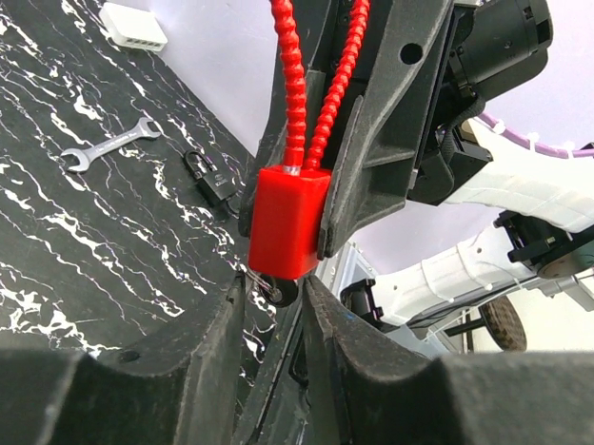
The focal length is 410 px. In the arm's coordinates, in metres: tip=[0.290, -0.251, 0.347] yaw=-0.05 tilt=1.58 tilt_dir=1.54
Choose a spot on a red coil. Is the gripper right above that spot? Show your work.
Red coil: at (351, 49)
Where the gripper would land: (271, 281)
Gap right in the image ≈ -0.023 m (measured parallel to the ground, though from here the point appears right of the landing spot)
Gap up in the image ≈ 0.052 m
Image right, in the arm's axes = (cos(yaw), sin(yaw)) = (cos(-0.05), sin(-0.05)) = (0.999, -0.050)
Image up, in the arm's axes = (-sin(yaw), cos(yaw)) = (0.050, 0.999)
Move = gap right × image right + gap up × image up = -0.023 × (0.999, -0.050) + 0.052 × (0.050, 0.999) = (-0.020, 0.053) m
New position = tip + move = (0.290, -0.251) + (-0.020, 0.053) = (0.270, -0.198) m
Length of the move = √((-0.020)² + 0.053²) = 0.057 m
Lined up (within 0.02 m)? 0.057 ≥ 0.02, so no
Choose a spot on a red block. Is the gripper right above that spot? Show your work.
Red block: at (289, 197)
Where the gripper would land: (271, 281)
Gap right in the image ≈ -0.026 m (measured parallel to the ground, though from here the point appears right of the landing spot)
Gap up in the image ≈ 0.000 m
Image right, in the arm's axes = (cos(yaw), sin(yaw)) = (cos(-0.05), sin(-0.05)) = (0.999, -0.050)
Image up, in the arm's axes = (-sin(yaw), cos(yaw)) = (0.050, 0.999)
Move = gap right × image right + gap up × image up = -0.026 × (0.999, -0.050) + 0.000 × (0.050, 0.999) = (-0.026, 0.001) m
New position = tip + move = (0.290, -0.251) + (-0.026, 0.001) = (0.264, -0.250) m
Length of the move = √((-0.026)² + 0.001²) = 0.026 m
Lined up (within 0.02 m)? 0.026 ≥ 0.02, so no
